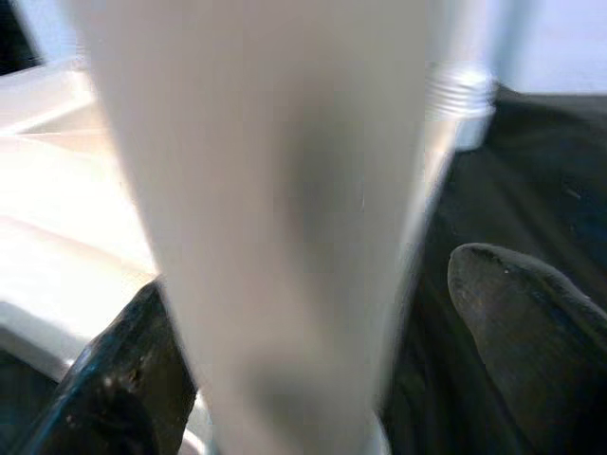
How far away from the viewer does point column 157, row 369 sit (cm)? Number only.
6.8
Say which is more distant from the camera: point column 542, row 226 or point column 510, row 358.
point column 542, row 226
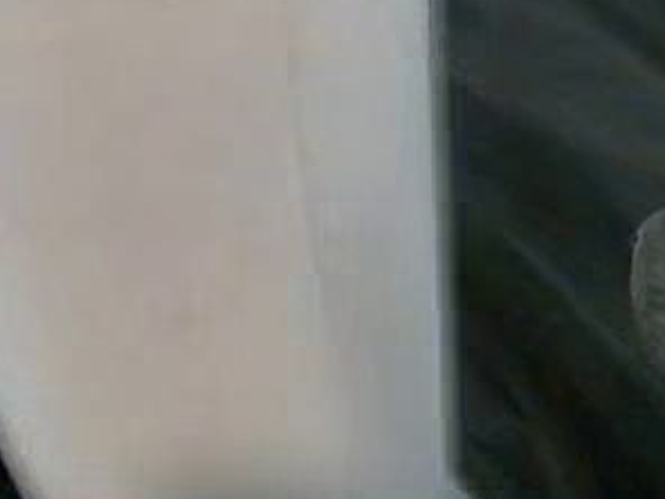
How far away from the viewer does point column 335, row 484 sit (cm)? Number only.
7.4
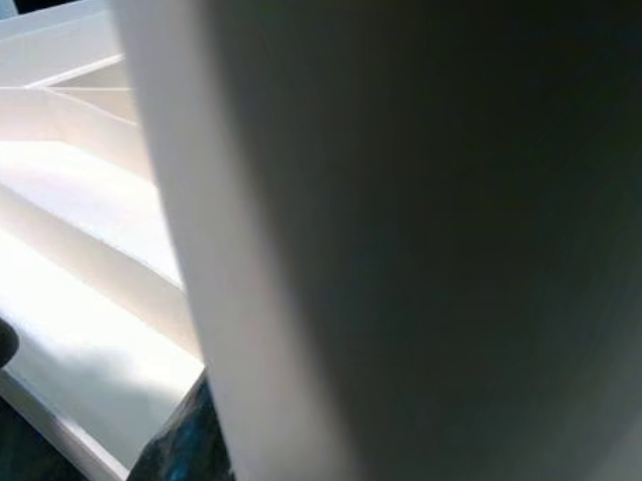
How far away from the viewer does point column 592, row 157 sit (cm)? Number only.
4.5
